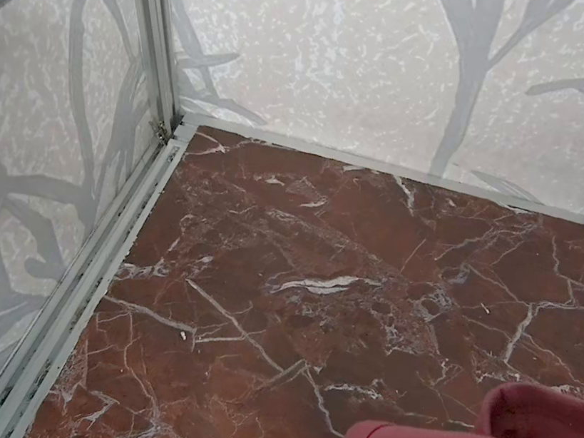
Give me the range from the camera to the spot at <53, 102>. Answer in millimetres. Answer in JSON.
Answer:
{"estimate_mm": 474}
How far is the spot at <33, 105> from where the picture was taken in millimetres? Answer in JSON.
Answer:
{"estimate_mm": 446}
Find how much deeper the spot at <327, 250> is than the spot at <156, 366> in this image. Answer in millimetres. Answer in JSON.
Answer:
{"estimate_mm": 108}
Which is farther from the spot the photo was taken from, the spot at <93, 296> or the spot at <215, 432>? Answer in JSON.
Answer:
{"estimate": "spot at <93, 296>"}
